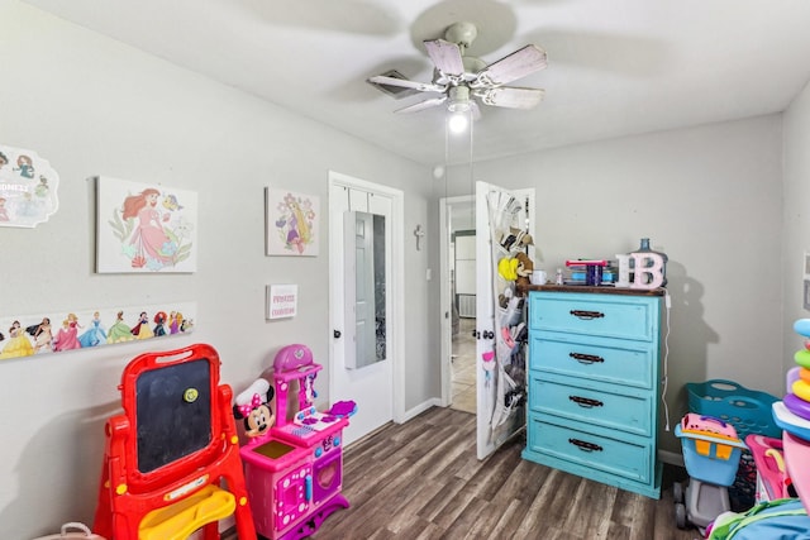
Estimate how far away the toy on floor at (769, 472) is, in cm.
171.3
